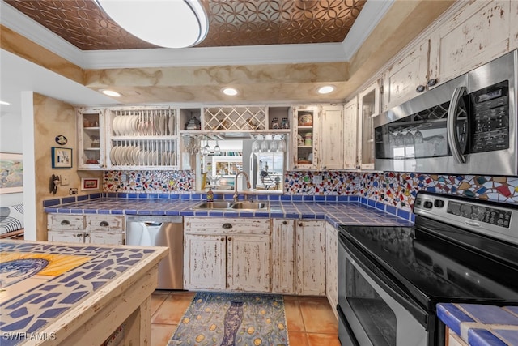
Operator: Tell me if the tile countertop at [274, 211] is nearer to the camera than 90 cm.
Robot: No
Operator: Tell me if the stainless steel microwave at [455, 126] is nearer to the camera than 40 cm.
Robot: No
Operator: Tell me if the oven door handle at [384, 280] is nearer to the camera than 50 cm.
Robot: No
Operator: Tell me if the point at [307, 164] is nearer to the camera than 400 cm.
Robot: Yes
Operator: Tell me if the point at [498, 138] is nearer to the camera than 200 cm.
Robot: Yes
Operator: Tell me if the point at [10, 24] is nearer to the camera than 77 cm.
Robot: No
